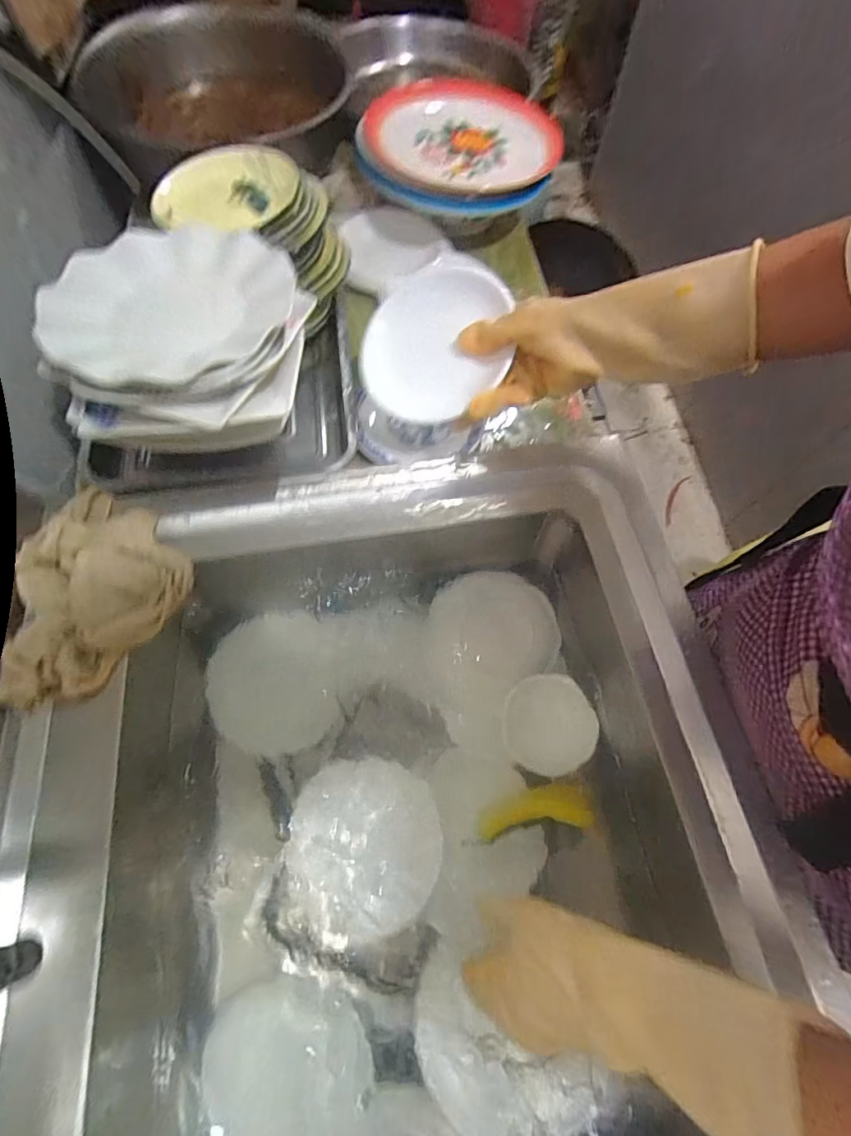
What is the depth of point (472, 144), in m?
0.667
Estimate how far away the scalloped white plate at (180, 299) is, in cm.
44.5
